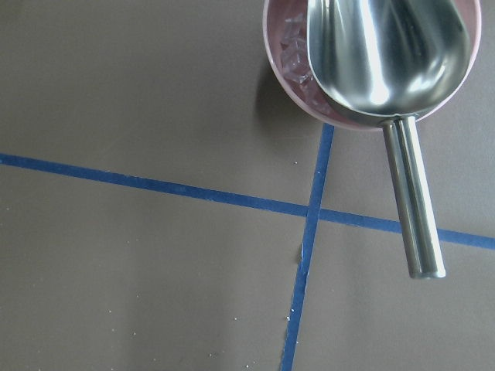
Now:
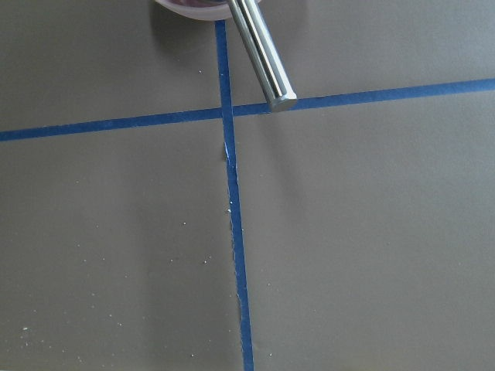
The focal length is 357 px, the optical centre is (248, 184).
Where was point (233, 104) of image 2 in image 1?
[321, 206]
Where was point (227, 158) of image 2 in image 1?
[300, 262]
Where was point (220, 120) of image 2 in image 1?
[304, 219]
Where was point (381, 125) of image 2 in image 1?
[470, 272]
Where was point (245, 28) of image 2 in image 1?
[402, 176]
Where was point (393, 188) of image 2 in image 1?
[465, 340]
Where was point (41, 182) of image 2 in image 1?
[86, 231]
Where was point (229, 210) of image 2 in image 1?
[288, 318]
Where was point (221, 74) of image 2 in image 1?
[317, 171]
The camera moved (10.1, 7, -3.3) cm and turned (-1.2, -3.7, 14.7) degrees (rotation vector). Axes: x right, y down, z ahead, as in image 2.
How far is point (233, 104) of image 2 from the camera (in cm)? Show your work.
Match in image 1: (321, 206)
Lens distortion: small
Corrected for the turn = (321, 206) rotated by (1.2, 3.7, -14.7) degrees = (347, 176)
Disparity in x = 347 - 233 = 114 px
Pixels from centre = 347 - 248 = 99 px
Depth = (focal length · move right - pixels from centre · move ahead) / disparity = (357 · 10.1 - 99 · (-3.3)) / 114 = (3605.7 - (-326.7)) / 114 = 3932.4 / 114 = 34.5 cm
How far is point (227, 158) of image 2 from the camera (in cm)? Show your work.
Match in image 1: (300, 262)
Lens distortion: small
Corrected for the turn = (300, 262) rotated by (1.2, 3.7, -14.7) degrees = (341, 236)
Disparity in x = 341 - 227 = 114 px
Pixels from centre = 341 - 248 = 93 px
Depth = (focal length · move right - pixels from centre · move ahead) / disparity = (357 · 10.1 - 93 · (-3.3)) / 114 = (3605.7 - (-306.9)) / 114 = 3912.6 / 114 = 34.3 cm
